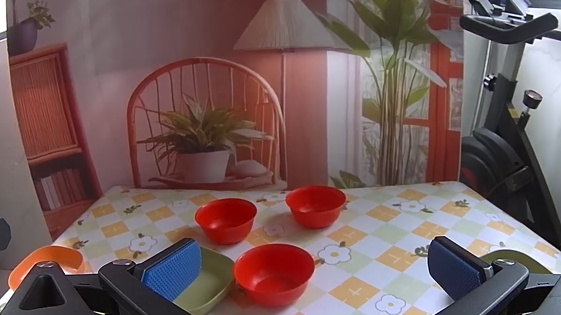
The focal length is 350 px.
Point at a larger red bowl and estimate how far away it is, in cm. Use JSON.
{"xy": [274, 273], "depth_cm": 53.0}
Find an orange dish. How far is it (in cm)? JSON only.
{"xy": [67, 258], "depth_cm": 51.7}
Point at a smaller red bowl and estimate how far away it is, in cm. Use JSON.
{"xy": [222, 228], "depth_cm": 59.4}
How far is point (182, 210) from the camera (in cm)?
74.3
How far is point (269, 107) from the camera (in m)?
0.874
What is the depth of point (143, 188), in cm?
91.0
